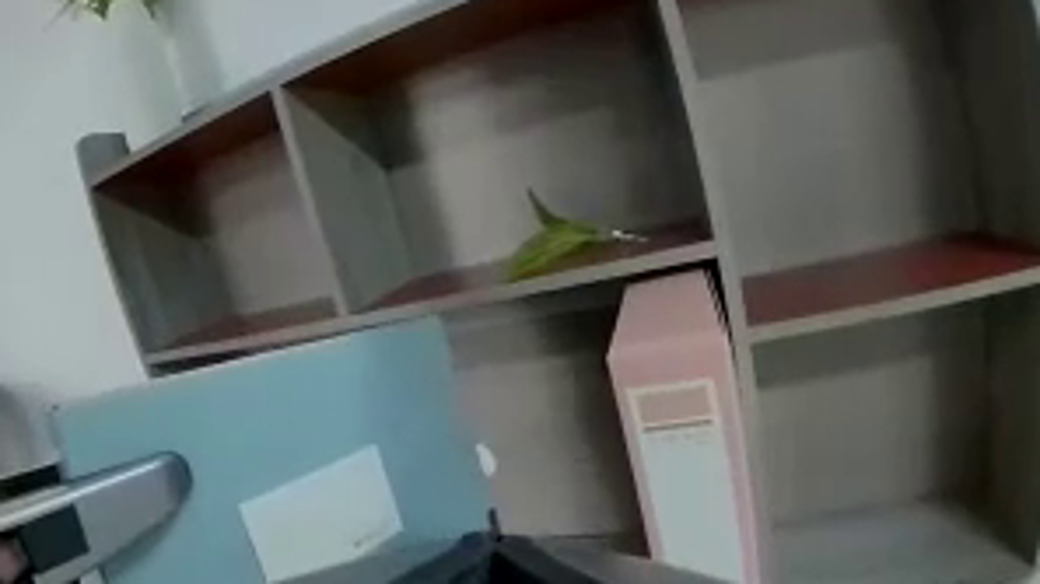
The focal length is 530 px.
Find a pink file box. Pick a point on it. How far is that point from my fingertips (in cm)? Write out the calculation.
Where the fingertips would meet: at (469, 536), depth ≈ 10.7 cm
Pink file box: at (674, 368), depth ≈ 24.3 cm
Ahead = object depth − fingertip depth = 24.3 − 10.7 = 13.6 cm
Right of the fingertips ≈ 8.9 cm
Down from the fingertips ≈ -1.5 cm
Distance = √(ahead² + right² + down²) = √(13.6² + 8.9² + (-1.5)²) = 16.3 cm
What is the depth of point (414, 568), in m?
0.095
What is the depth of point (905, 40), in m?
0.368
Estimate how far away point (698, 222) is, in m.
0.423
